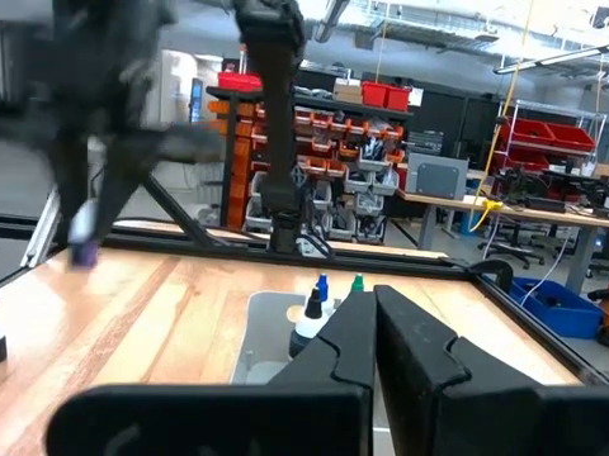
Distance of the surface at x=187, y=312 from the lens? No need to be exact. Write numbers in words.
Answer: Fifty-three centimetres
Looking at this photo, what's the depth of the surface at x=525, y=127? No need to be exact. Write numbers in words.
Answer: Four hundred forty-four centimetres
How far is the surface at x=142, y=226 from me, looking through this camera? No need to be exact. Write numbers in words.
Answer: Eighty-two centimetres
From the camera, how far is the surface at x=360, y=204? No need to be exact. Write numbers in words.
Answer: Two hundred thirty-three centimetres
Where along the depth axis is the surface at x=330, y=247, counting from the camera? No need to be exact. Write numbers in words.
Answer: Seventy-eight centimetres
